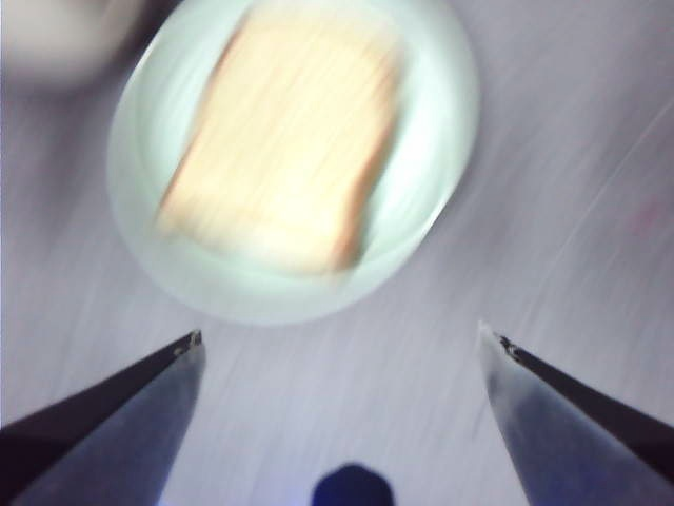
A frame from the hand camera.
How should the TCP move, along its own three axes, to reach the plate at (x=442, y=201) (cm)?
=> Right: 4.8 cm / up: 1.1 cm / forward: 10.9 cm
